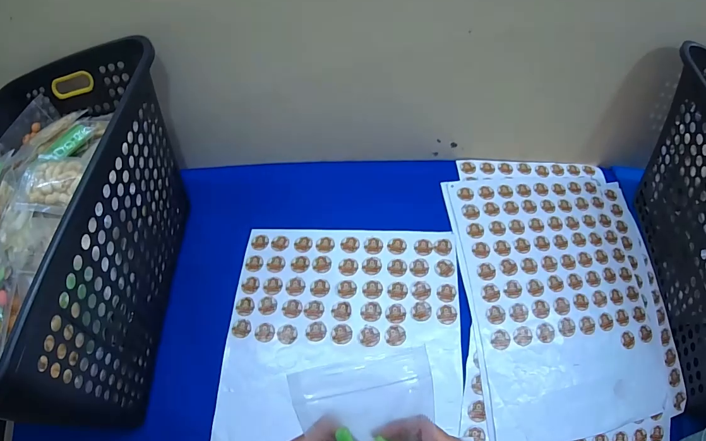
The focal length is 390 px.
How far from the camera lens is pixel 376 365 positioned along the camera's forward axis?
0.247 m

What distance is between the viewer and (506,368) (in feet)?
1.618

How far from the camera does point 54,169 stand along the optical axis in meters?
0.392

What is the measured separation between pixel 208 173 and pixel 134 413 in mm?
487

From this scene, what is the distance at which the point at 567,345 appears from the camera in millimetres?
501

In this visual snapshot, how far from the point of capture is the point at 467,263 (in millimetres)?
596

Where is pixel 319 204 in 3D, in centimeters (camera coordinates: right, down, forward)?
(-6.1, -2.9, 69.9)

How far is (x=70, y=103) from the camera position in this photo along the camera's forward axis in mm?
543

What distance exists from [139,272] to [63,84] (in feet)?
1.310

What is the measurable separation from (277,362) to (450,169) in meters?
0.465

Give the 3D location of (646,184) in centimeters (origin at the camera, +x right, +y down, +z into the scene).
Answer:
(54.3, -7.7, 56.4)

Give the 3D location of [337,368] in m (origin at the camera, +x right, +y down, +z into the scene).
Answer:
(-0.010, 0.100, 0.247)

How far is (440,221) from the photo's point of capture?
65.0 centimetres

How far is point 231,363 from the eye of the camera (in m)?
0.526

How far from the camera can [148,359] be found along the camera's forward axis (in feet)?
1.605

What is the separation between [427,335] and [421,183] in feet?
0.943
